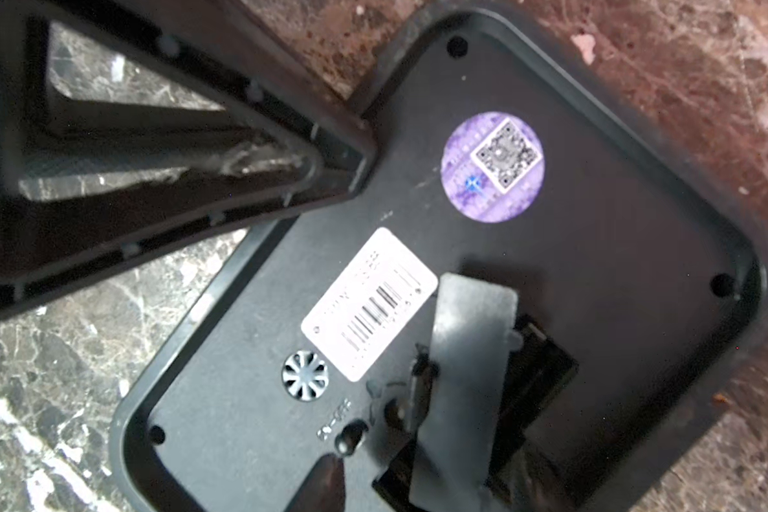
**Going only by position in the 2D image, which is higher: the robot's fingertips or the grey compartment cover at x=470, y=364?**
The grey compartment cover at x=470, y=364

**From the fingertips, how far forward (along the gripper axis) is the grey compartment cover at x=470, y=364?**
0.5 in

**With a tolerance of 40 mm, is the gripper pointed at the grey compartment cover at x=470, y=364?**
Yes

